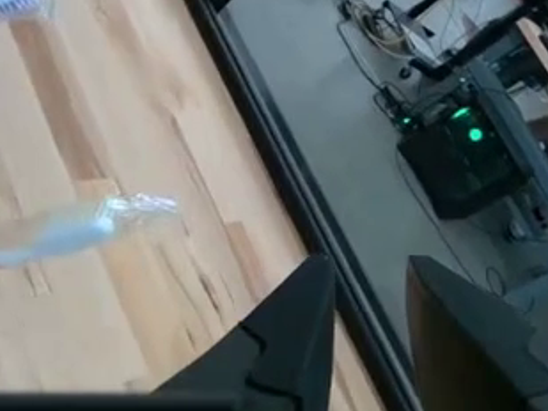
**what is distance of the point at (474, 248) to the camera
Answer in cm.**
309.3

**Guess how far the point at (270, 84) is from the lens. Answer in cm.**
255.1

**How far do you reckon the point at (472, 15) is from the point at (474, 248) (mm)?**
1532

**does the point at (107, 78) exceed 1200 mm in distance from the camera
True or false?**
False

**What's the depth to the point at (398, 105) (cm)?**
331.6

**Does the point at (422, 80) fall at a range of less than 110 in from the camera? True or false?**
False

